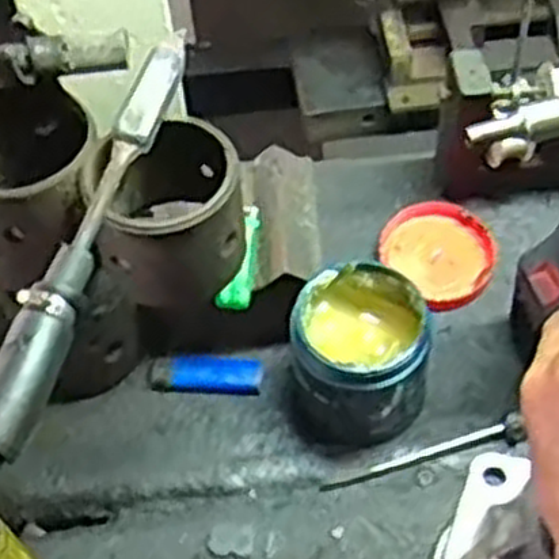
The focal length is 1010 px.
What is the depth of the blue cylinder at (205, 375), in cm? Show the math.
Endpoints: (148, 371), (263, 376)
Physical span ≈ 8.3 cm
Span in the image = sqrt((263 - 148)^2 + (376 - 371)^2) = 115 px
Depth = focal length * physical span / span in the image = 1010 * 8.3 / 115 = 72.9 cm
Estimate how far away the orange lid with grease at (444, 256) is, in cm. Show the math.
Endpoints: (396, 213), (481, 294)
Physical span ≈ 9.4 cm
Span in the image = sqrt((481 - 396)^2 + (294 - 213)^2) = 117 px
Depth = focal length * physical span / span in the image = 1010 * 9.4 / 117 = 81.1 cm
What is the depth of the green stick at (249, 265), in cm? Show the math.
Endpoints: (259, 208), (225, 310)
Physical span ≈ 7.7 cm
Span in the image = sqrt((259 - 225)^2 + (310 - 208)^2) = 108 px
Depth = focal length * physical span / span in the image = 1010 * 7.7 / 108 = 72.0 cm
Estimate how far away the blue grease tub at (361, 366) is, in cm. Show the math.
Endpoints: (360, 261), (360, 447)
Physical span ≈ 12.8 cm
Span in the image = 447 - 261 = 186 px
Depth = focal length * physical span / span in the image = 1010 * 12.8 / 186 = 69.5 cm
